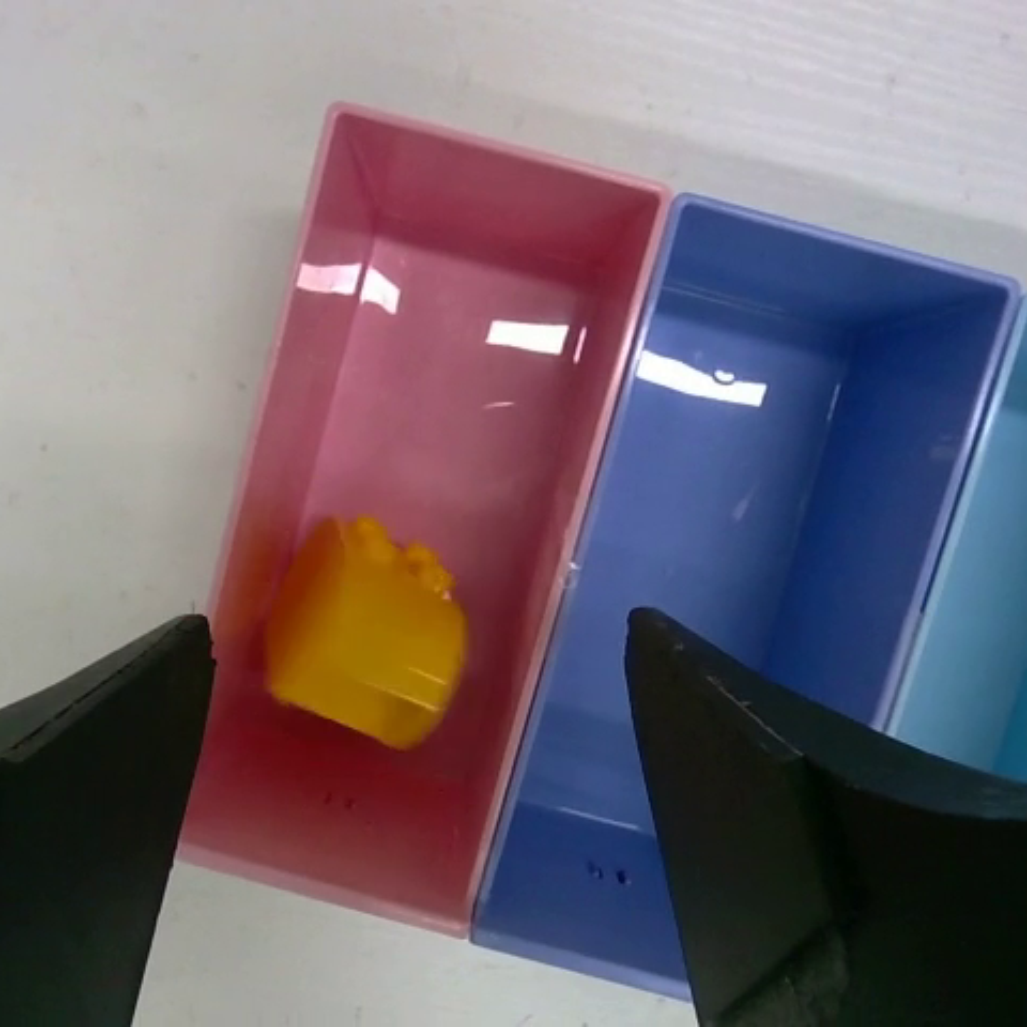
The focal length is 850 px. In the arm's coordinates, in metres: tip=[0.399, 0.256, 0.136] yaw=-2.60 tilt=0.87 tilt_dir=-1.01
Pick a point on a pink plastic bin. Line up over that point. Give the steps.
Pink plastic bin: pixel (473, 272)
Spot straight below the gripper: (439, 589)
Gap right in the picture ≈ 0.011 m
Gap up in the picture ≈ 0.090 m
Picture right, in the arm's axes = (cos(yaw), sin(yaw)) = (cos(-2.60), sin(-2.60)) = (-0.857, -0.516)
Picture up, in the arm's axes = (-sin(yaw), cos(yaw)) = (0.516, -0.857)
Move = gap right × picture right + gap up × picture up = 0.011 × (-0.857, -0.516) + 0.090 × (0.516, -0.857) = (0.037, -0.083) m
Goal = tip + move = (0.399, 0.256) + (0.037, -0.083) = (0.436, 0.173) m
Distance to move = √(0.037² + (-0.083)²) = 0.091 m
Lined up before moving (within 0.02 m)? 0.091 ≥ 0.02, so no
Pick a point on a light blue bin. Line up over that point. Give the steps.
Light blue bin: pixel (1015, 679)
Spot straight below the gripper: (439, 589)
Gap right in the picture ≈ 0.167 m
Gap up in the picture ≈ -0.031 m
Picture right, in the arm's axes = (cos(yaw), sin(yaw)) = (cos(-2.60), sin(-2.60)) = (-0.857, -0.516)
Picture up, in the arm's axes = (-sin(yaw), cos(yaw)) = (0.516, -0.857)
Move = gap right × picture right + gap up × picture up = 0.167 × (-0.857, -0.516) + (-0.031) × (0.516, -0.857) = (-0.159, -0.060) m
Goal = tip + move = (0.399, 0.256) + (-0.159, -0.060) = (0.240, 0.196) m
Distance to move = √((-0.159)² + (-0.060)²) = 0.170 m
Lined up before moving (within 0.02 m)? 0.170 ≥ 0.02, so no
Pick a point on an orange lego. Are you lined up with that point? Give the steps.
Orange lego: pixel (364, 625)
Spot straight below the gripper: (439, 589)
Gap right in the picture ≈ -0.019 m
Gap up in the picture ≈ -0.008 m
Picture right, in the arm's axes = (cos(yaw), sin(yaw)) = (cos(-2.60), sin(-2.60)) = (-0.857, -0.516)
Picture up, in the arm's axes = (-sin(yaw), cos(yaw)) = (0.516, -0.857)
Move = gap right × picture right + gap up × picture up = -0.019 × (-0.857, -0.516) + (-0.008) × (0.516, -0.857) = (0.012, 0.017) m
Goal = tip + move = (0.399, 0.256) + (0.012, 0.017) = (0.411, 0.273) m
Distance to move = √(0.012² + 0.017²) = 0.021 m
Lined up (within 0.02 m)? 0.021 ≥ 0.02, so no
